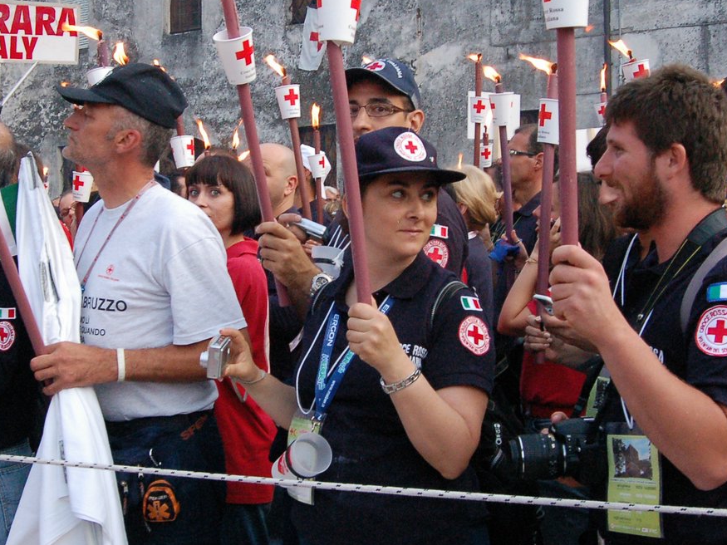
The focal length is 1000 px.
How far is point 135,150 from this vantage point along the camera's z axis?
338cm

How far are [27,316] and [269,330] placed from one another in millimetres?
1241

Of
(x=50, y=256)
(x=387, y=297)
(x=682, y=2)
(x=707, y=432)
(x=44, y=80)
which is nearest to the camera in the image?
(x=707, y=432)

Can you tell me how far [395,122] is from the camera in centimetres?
395

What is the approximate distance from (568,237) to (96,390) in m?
1.82

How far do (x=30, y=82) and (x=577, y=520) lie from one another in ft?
68.7

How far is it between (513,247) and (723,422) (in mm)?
2660

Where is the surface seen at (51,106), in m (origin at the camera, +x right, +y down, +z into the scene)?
(-6.70, -3.56, 21.09)

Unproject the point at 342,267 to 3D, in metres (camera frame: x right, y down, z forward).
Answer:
(-0.06, -0.01, 2.97)

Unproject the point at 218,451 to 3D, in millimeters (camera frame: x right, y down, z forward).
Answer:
(-508, 623, 3492)

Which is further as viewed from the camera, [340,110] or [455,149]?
[455,149]

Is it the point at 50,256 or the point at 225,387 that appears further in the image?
the point at 225,387

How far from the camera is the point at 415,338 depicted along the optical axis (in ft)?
8.61

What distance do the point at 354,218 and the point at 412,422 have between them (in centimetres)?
51

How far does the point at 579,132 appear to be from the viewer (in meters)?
5.59

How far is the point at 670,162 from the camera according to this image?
7.88 ft

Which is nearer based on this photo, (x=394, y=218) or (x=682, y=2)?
(x=394, y=218)

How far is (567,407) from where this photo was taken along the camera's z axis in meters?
4.27

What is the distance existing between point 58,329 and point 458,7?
14.4 metres

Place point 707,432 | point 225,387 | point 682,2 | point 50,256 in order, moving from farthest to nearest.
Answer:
1. point 682,2
2. point 225,387
3. point 50,256
4. point 707,432

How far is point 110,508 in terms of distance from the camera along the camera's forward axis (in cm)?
298

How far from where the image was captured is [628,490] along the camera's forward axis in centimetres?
236

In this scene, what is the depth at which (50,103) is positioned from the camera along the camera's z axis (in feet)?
69.3
